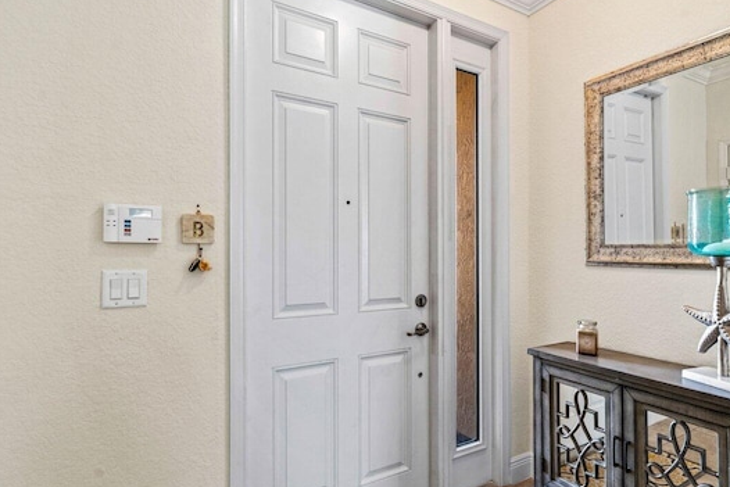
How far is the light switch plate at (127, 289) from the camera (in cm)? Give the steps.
Opposite edges: (100, 289), (147, 289)
True span ≈ 14.4 cm
Span in the image = 147 − 100 = 47 px
Focal length ≈ 410 px
Depth = focal length × true span ÷ span in the image = 410 × 14.4 ÷ 47 = 125.6 cm
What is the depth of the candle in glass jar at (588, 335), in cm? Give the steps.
Opposite edges: (587, 319), (587, 355)
True span ≈ 15.3 cm
Span in the image = 355 − 319 = 36 px
Depth = focal length × true span ÷ span in the image = 410 × 15.3 ÷ 36 = 174.2 cm
